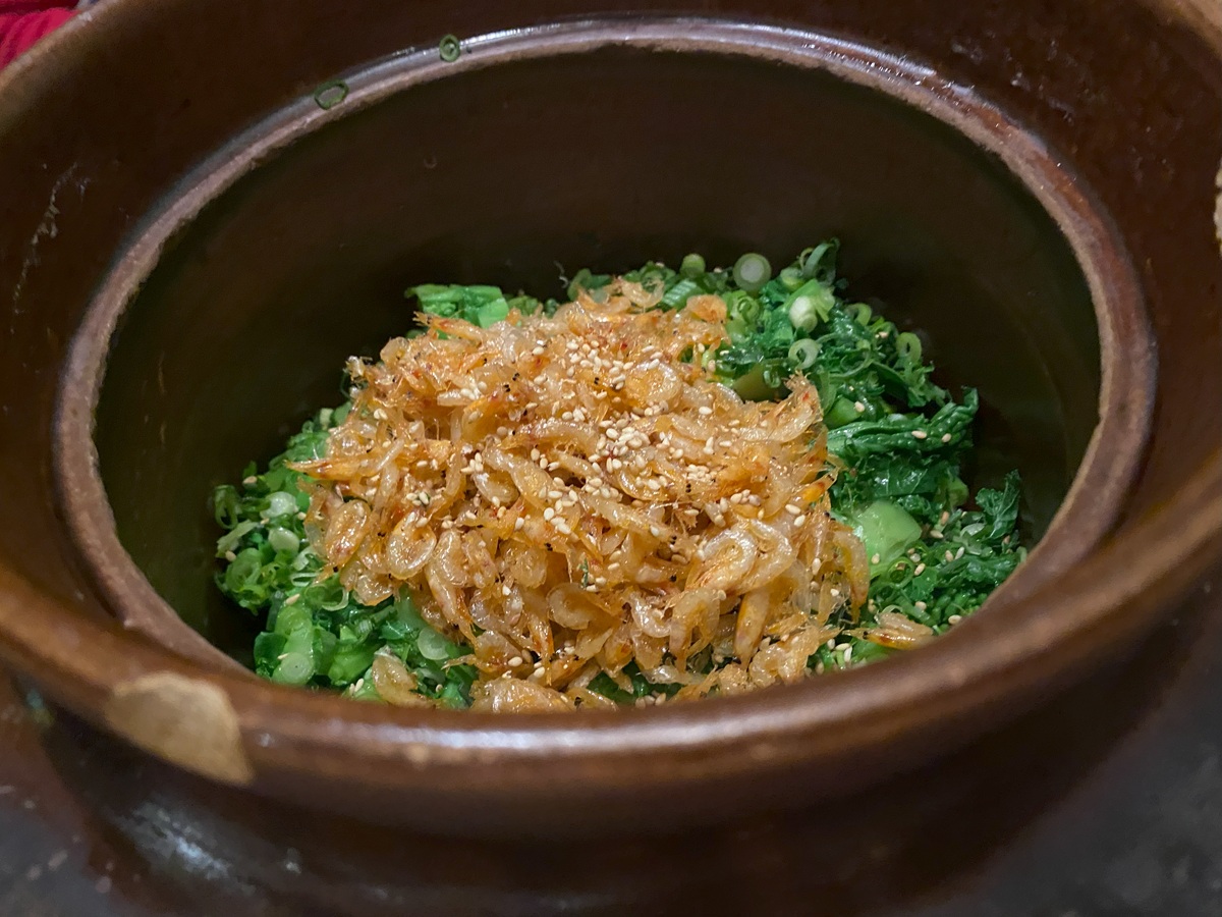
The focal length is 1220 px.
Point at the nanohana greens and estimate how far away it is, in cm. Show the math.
Pixel: (757, 363)
Opposite edges: (219, 583), (970, 418)
Span in the image = √((970 - 219)² + (583 - 418)²) = 769 px
Physical span ≈ 13.8 cm
Depth = focal length · physical span / span in the image = 1220 · 13.8 / 769 = 21.9 cm
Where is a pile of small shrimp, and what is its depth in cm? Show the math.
Pixel: (588, 505)
Opposite edges: (294, 466), (867, 569)
Span in the image = √((867 - 294)² + (569 - 466)²) = 582 px
Physical span ≈ 9.4 cm
Depth = focal length · physical span / span in the image = 1220 · 9.4 / 582 = 19.7 cm
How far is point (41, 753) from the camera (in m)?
0.147
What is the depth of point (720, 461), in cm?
19.9
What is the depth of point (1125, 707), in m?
0.143
